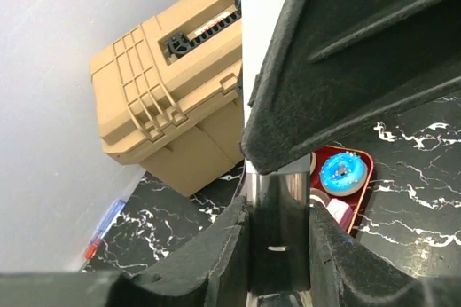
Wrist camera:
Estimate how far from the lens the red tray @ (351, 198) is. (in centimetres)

The red tray @ (351, 198) lies at roughly 55.2 cm from the camera.

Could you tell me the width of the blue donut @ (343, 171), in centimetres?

The breadth of the blue donut @ (343, 171) is about 6.8 cm.

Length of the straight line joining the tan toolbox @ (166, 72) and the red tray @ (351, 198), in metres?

The real-world distance between the tan toolbox @ (166, 72) and the red tray @ (351, 198) is approximately 0.312 m.

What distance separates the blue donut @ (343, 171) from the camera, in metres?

The camera is separated from the blue donut @ (343, 171) by 0.555 m.

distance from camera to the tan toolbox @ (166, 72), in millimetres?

The tan toolbox @ (166, 72) is at a depth of 520 mm.

